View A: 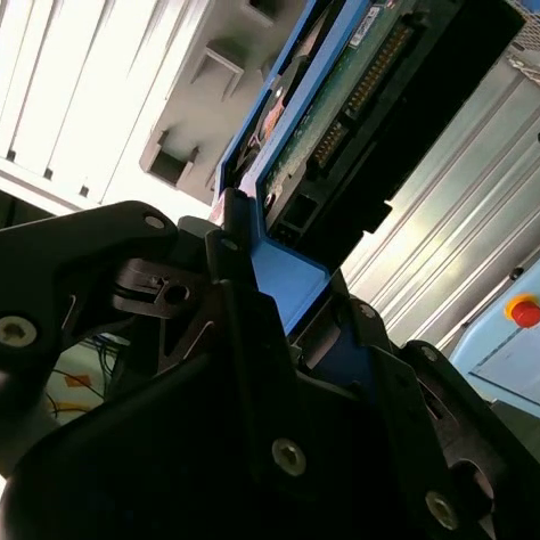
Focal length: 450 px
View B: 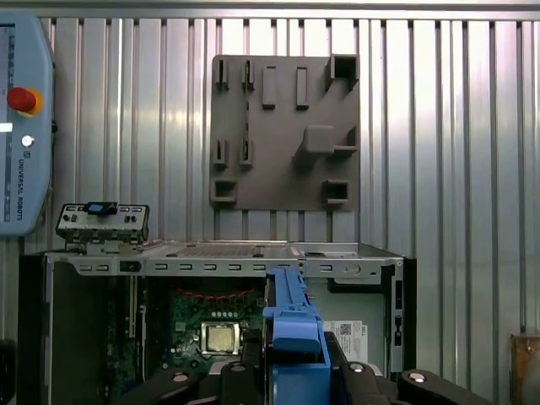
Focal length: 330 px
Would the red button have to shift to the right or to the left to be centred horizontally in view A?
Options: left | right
left
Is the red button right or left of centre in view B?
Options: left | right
left
